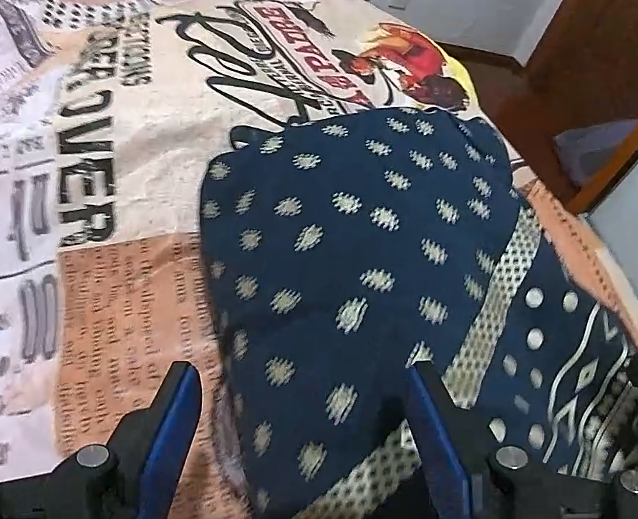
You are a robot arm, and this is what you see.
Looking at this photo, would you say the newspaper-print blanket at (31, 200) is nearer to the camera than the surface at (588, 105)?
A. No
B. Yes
B. Yes
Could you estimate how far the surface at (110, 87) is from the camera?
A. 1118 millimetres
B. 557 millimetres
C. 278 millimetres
C. 278 millimetres
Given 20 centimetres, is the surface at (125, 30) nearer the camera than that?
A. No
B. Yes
A. No
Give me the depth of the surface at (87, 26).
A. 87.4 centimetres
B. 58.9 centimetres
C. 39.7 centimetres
C. 39.7 centimetres
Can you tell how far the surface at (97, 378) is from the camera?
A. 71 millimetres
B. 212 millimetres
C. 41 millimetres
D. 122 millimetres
B. 212 millimetres
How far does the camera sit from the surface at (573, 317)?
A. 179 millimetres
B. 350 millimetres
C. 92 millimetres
A. 179 millimetres
